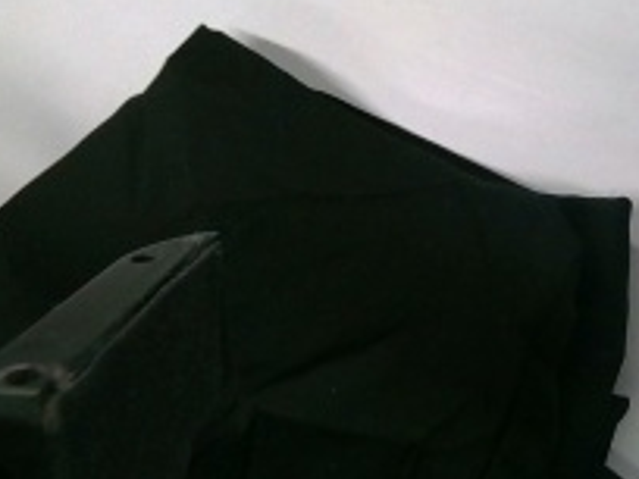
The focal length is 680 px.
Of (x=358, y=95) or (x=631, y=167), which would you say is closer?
(x=631, y=167)

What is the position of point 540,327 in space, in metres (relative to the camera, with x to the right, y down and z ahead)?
(0.048, 0.019, 0.143)

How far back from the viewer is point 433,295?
16.0cm

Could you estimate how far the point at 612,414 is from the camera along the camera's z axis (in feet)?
0.435

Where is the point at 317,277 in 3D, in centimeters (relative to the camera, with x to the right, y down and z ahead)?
(0.0, 1.0, 17.9)

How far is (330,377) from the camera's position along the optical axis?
168mm

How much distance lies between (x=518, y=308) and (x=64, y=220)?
145 millimetres

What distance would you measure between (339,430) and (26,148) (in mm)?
185

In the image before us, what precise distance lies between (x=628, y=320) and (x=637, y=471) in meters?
0.030

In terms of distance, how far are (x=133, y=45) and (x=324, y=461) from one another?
0.179 meters

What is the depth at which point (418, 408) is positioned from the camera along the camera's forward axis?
15.5 cm

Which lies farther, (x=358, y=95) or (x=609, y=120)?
(x=358, y=95)

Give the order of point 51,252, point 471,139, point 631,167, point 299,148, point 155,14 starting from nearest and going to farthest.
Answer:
point 631,167 → point 471,139 → point 299,148 → point 51,252 → point 155,14

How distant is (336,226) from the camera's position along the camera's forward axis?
0.593 feet

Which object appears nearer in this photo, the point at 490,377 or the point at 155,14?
the point at 490,377

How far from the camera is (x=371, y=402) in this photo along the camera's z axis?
0.161 m

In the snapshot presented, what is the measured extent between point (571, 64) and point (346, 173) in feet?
0.216

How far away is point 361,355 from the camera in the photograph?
166mm

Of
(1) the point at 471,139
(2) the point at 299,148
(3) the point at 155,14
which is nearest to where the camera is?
(1) the point at 471,139

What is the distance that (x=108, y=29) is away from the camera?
0.283 meters

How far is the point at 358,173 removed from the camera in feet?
0.602

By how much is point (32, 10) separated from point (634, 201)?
0.274 metres

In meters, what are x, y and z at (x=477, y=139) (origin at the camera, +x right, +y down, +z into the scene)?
(0.041, -0.026, 0.172)
